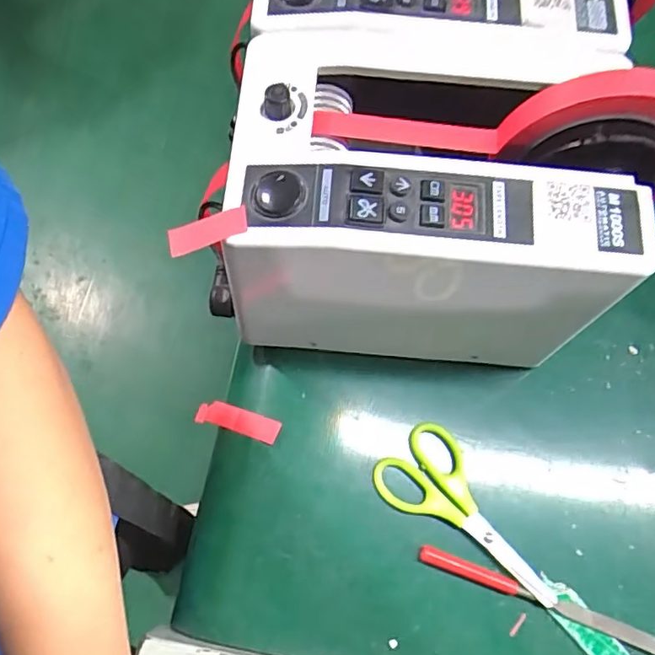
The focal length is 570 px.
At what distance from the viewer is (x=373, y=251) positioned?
0.266 metres

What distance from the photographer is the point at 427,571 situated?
349 mm

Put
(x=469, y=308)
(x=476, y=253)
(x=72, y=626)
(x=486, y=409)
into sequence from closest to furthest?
(x=72, y=626), (x=476, y=253), (x=469, y=308), (x=486, y=409)

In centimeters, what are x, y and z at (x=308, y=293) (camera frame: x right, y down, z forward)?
(-1.1, -1.8, 31.2)

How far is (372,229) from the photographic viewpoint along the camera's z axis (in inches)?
10.46

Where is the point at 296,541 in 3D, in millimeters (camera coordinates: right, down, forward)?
(-20, 136, 355)

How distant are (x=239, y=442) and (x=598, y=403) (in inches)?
9.86

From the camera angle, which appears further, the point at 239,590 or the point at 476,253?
the point at 239,590

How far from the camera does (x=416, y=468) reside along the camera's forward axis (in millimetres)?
369

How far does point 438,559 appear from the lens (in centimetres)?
34.9

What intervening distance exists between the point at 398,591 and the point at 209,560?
0.119 m

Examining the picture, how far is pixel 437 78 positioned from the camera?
1.042ft

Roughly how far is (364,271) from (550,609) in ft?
0.791

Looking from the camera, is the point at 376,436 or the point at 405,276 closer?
the point at 405,276

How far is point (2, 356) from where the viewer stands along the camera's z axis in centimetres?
21.9

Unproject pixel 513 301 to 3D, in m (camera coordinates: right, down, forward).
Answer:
(0.099, -0.014, 0.305)

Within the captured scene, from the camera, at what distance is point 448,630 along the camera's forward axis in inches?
13.39

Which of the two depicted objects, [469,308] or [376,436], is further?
[376,436]

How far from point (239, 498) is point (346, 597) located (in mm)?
90

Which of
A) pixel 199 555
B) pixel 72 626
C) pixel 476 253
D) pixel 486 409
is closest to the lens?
pixel 72 626

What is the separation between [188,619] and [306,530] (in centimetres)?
8.9

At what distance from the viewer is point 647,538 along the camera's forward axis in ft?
1.208

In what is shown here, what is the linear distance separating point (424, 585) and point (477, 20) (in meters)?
0.329
